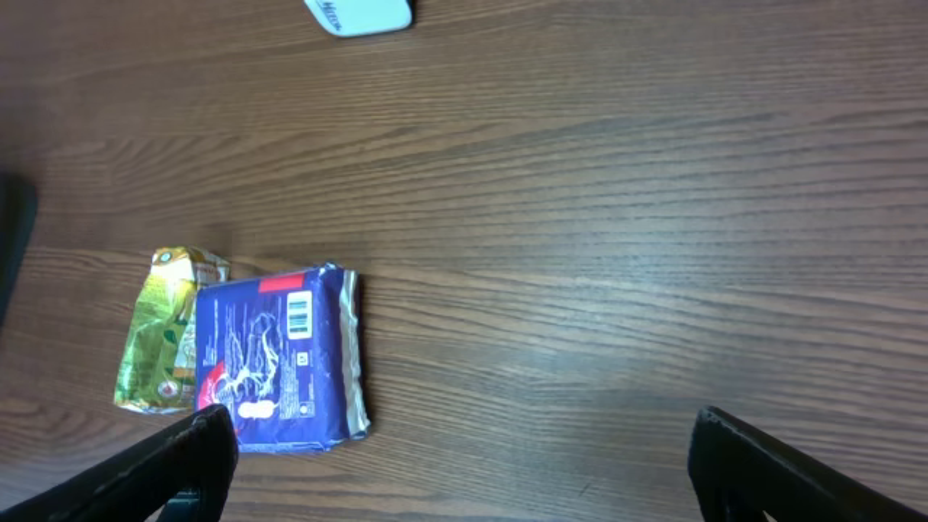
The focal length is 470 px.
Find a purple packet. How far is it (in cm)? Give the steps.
Pixel: (279, 364)
Edge pixels: (270, 278), (286, 451)
Size in the image = √((286 − 270)² + (451 − 278)²) = 174 px
Physical size ≈ 12.2 cm
Depth = focal length × physical size / size in the image = 470 × 12.2 / 174 = 33.0 cm
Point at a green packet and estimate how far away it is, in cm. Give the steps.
Pixel: (155, 382)
Edge pixels: (147, 412), (193, 248)
Size in the image = √((193 − 147)² + (412 − 248)²) = 170 px
Physical size ≈ 14.0 cm
Depth = focal length × physical size / size in the image = 470 × 14.0 / 170 = 38.7 cm
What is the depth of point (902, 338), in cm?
27.2
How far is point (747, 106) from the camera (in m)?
0.32
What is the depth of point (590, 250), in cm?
33.6
